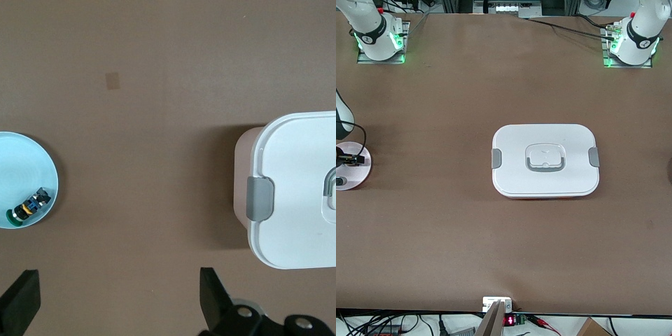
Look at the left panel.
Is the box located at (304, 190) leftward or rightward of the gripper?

Right.

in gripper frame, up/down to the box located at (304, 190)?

Up: 0.015 m.

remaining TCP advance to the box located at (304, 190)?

0.225 m.

